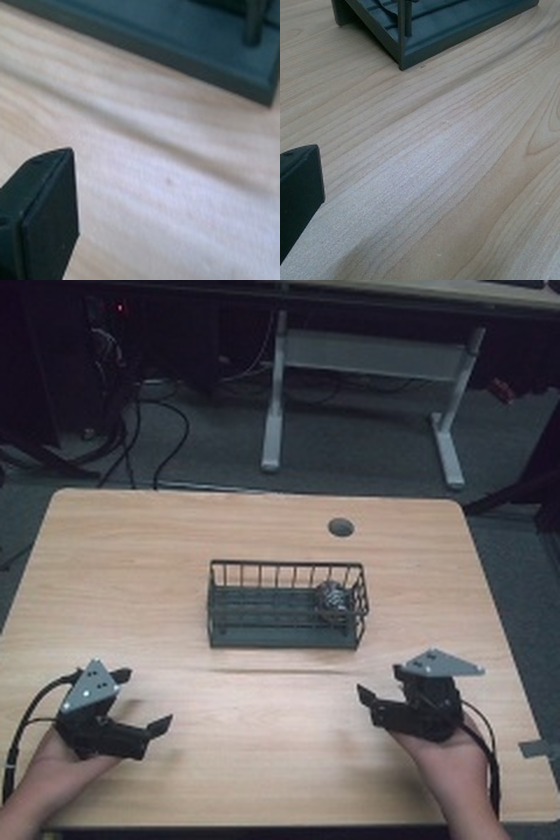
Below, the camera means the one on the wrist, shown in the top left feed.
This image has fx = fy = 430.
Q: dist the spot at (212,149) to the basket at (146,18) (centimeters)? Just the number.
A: 7.3
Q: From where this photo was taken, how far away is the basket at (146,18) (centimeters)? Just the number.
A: 20.8
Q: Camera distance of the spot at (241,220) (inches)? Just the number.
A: 6.4
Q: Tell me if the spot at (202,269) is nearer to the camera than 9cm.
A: Nope
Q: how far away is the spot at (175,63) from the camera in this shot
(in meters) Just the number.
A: 0.203
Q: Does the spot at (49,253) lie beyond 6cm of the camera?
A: Yep
